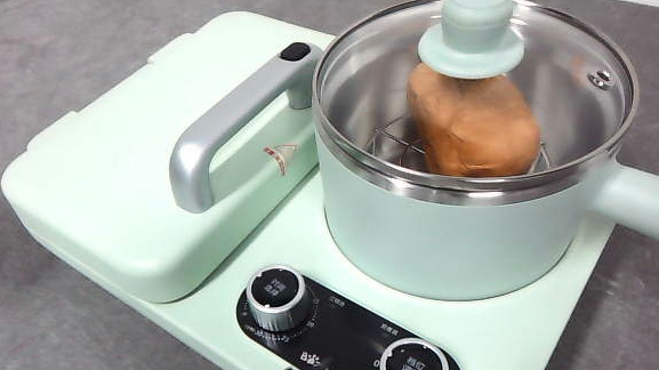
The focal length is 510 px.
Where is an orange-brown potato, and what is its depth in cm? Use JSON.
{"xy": [477, 125], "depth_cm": 25.9}
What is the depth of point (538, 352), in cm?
26.8
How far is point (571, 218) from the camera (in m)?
0.258
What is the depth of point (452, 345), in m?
0.275
